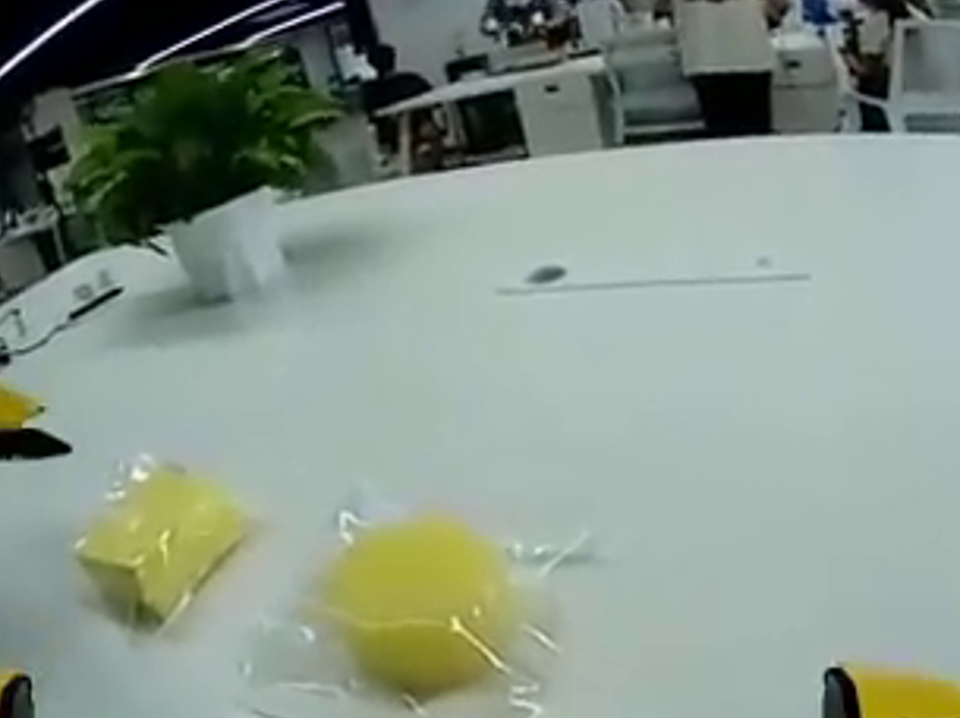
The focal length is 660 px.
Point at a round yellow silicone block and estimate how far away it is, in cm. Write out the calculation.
Position in the image: (420, 599)
Edges: (340, 633), (507, 577)
Size in the image = √((507 − 340)² + (633 − 577)²) = 176 px
Actual size ≈ 7.5 cm
Depth = focal length × actual size / size in the image = 660 × 7.5 / 176 = 28.1 cm
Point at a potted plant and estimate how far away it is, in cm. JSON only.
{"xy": [190, 168], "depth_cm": 74.7}
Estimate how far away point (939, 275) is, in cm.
43.5
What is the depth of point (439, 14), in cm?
477.9
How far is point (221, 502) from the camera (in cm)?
39.1
